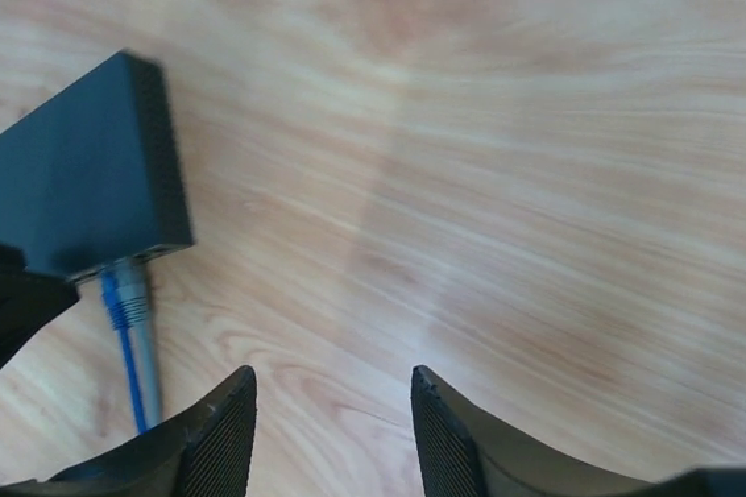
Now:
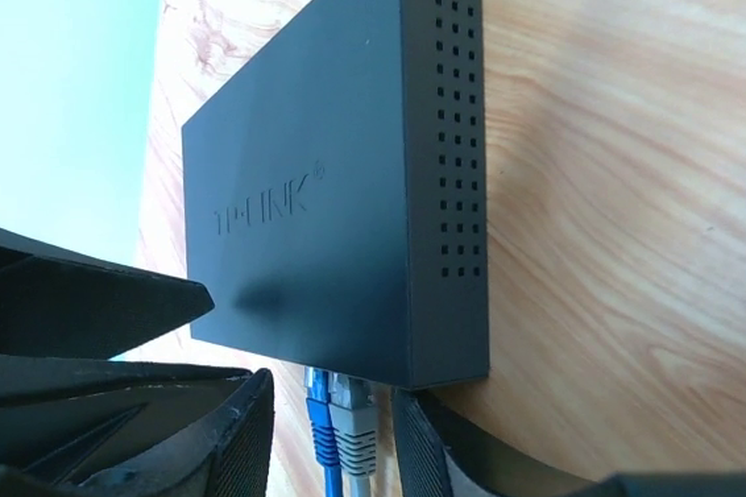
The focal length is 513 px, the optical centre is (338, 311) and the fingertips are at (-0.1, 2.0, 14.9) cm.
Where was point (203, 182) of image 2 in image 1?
[3, 185]
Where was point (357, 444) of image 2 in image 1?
[137, 303]
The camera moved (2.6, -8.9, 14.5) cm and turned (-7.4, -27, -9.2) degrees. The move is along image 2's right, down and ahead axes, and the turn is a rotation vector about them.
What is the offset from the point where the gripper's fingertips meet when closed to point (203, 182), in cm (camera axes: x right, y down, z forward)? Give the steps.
Same point in image 1: (3, 185)
Lens distortion: too large to triangulate
Depth by eye: about 20.8 cm
Right of the camera = (x - centre x) * depth / focal length = (203 - 338) * 20.8 / 513 = -5.5 cm
Down from the camera = (y - centre y) * depth / focal length = (182 - 311) * 20.8 / 513 = -5.2 cm
From the fingertips = (right, down, depth) - fingertips = (-5.5, -5.2, 20.8) - (-0.1, 2.0, 14.9) = (-5.4, -7.2, 5.9) cm
Between the fingers? no
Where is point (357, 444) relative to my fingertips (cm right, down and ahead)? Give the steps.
Same point in image 1: (137, 303)
Lens distortion: small
Without the rotation = (137, 303) rotated by (7.4, 27, 9.2) degrees = (396, 226)
Disparity in y = 226 - 444 = -218 px
Pixels from centre = 226 - 311 = -85 px
Depth = (focal length * move down - pixels from centre * move ahead) / disparity = (513 * (-8.9) - (-85) * 14.5) / (-218) = (-4565.7 - (-1232.5)) / (-218) = -3333.2 / (-218) = 15.3 cm
Right of the camera = (x - centre x) * depth / focal length = (357 - 338) * 15.3 / 513 = 0.6 cm
Down from the camera = (y - centre y) * depth / focal length = (444 - 311) * 15.3 / 513 = 4.0 cm
From the fingertips = (right, down, depth) - fingertips = (0.6, 4.0, 15.3) - (-0.1, 2.0, 14.9) = (0.7, 2.0, 0.4) cm
Between the fingers? maybe
